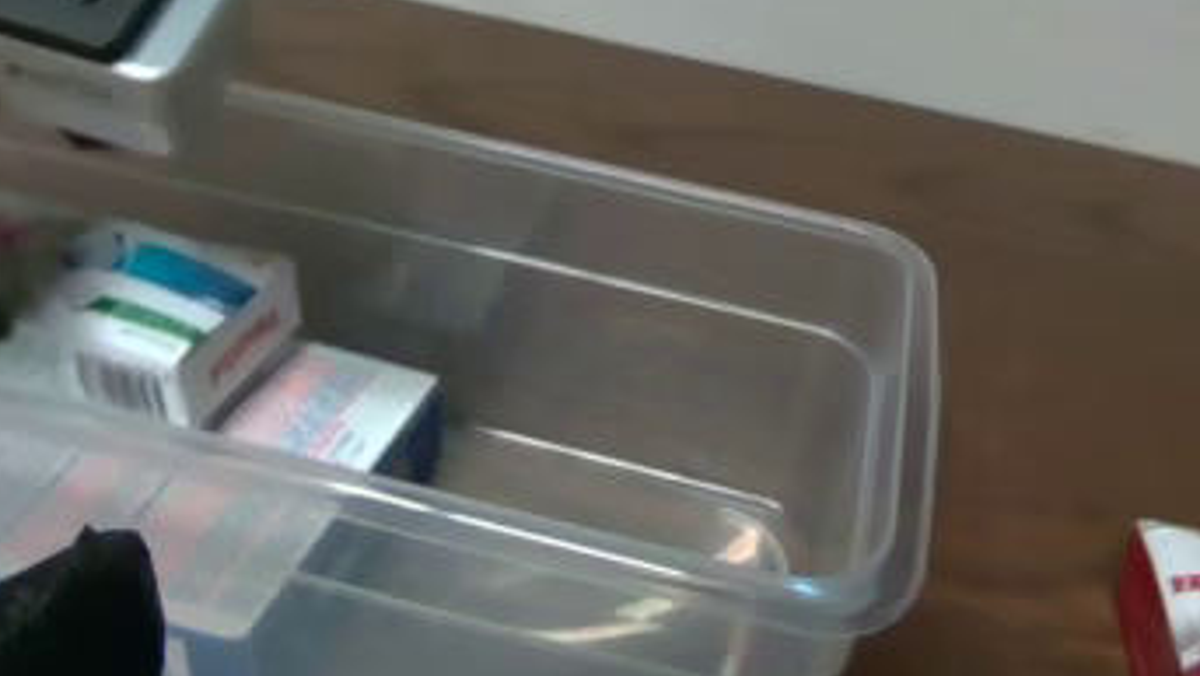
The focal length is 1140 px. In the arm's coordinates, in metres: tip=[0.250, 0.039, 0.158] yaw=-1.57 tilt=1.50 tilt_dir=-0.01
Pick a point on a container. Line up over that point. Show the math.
Container: at (582, 611)
Going straight down, the gripper lands: below the picture
Error right in the picture: about -0.017 m
Error up in the picture: about 0.084 m
Picture right, in the arm's axes = (cos(yaw), sin(yaw)) = (cos(-1.57), sin(-1.57)) = (0.001, -1.000)
Picture up, in the arm's axes = (-sin(yaw), cos(yaw)) = (1.000, 0.001)
Move = error right * picture right + error up * picture up = -0.017 * (0.001, -1.000) + 0.084 * (1.000, 0.001) = (0.084, 0.017) m
New position = tip + move = (0.250, 0.039) + (0.084, 0.017) = (0.334, 0.056) m
Distance to move = sqrt(0.084^2 + 0.017^2) = 0.086 m
Lined up before the move (within 0.02 m)? 0.086 >= 0.02, so no
